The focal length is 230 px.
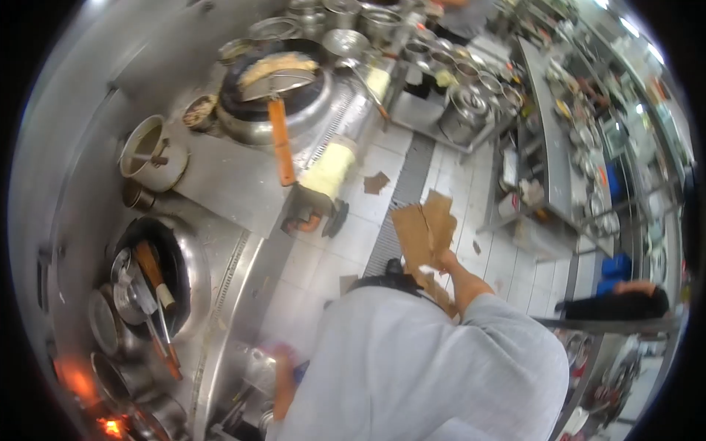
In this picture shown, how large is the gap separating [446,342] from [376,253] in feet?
4.381

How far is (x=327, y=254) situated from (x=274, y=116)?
109.4cm

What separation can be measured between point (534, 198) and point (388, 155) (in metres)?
1.137

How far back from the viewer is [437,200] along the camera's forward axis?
1685 millimetres

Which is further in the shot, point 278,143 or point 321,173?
point 321,173

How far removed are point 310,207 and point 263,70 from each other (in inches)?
33.02

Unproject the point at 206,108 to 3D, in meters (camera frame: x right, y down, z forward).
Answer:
(-0.697, -0.533, 0.812)

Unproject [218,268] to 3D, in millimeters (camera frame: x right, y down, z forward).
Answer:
(-518, 183, 748)

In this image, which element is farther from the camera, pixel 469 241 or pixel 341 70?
pixel 469 241

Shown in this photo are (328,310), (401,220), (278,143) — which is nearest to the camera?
(328,310)

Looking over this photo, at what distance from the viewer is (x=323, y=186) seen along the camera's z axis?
0.767 m

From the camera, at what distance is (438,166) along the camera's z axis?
5.678 ft

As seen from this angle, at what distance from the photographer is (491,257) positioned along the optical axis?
1.571 metres

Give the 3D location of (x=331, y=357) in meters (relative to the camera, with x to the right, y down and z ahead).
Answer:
(-0.033, 0.202, 0.289)

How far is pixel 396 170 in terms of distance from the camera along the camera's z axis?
67.61 inches

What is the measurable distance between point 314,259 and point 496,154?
5.799 ft

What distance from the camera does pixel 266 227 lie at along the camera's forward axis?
2.395 ft

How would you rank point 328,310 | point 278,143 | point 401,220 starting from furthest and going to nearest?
point 401,220, point 278,143, point 328,310

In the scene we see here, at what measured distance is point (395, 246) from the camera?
5.124 ft

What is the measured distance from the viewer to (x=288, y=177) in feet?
1.752

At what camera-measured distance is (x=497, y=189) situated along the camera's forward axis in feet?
4.939

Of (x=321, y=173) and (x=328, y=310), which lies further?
(x=321, y=173)

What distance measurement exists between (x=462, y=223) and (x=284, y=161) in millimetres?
1539
